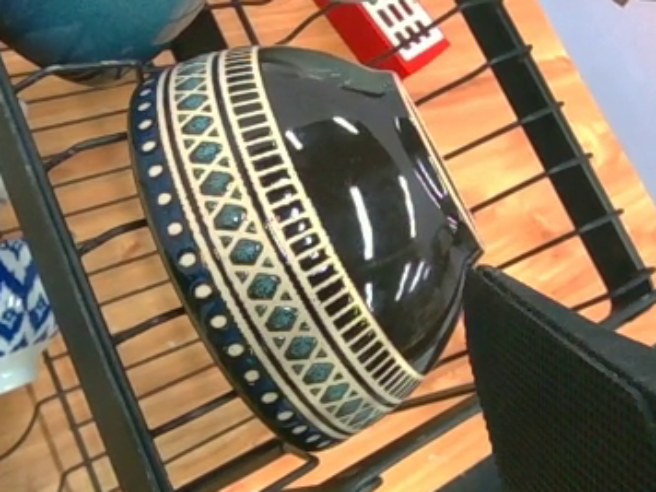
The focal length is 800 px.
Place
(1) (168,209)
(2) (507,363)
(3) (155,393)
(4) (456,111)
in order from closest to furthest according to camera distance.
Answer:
(2) (507,363) → (1) (168,209) → (3) (155,393) → (4) (456,111)

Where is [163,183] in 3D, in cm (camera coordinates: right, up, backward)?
(-3.7, 1.4, -17.3)

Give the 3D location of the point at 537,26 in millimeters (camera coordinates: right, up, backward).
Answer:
(198, 211, -778)

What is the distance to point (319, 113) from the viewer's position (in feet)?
0.60

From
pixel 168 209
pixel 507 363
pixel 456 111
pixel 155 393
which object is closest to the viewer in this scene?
pixel 507 363

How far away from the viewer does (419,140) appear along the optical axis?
0.19 meters

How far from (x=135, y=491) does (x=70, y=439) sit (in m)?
0.25

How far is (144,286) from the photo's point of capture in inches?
17.99

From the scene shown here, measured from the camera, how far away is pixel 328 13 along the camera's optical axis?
24.50 inches

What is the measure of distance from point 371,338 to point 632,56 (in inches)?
28.02

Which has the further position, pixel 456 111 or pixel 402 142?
pixel 456 111

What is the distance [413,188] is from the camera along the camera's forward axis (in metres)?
0.19

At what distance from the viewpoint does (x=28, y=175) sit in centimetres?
18.1

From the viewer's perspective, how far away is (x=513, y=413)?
13.1 cm

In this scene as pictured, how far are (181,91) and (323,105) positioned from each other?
3.4 cm

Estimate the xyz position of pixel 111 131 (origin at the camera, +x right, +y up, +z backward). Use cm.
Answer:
(-13.4, 7.0, -47.4)

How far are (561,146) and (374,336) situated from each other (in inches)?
6.35

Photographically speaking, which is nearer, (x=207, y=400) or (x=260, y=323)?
(x=260, y=323)

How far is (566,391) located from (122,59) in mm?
149

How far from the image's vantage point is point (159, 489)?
0.17 m

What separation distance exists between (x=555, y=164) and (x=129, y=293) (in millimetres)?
244

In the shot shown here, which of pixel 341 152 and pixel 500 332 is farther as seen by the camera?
pixel 341 152

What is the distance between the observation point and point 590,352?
0.11 meters
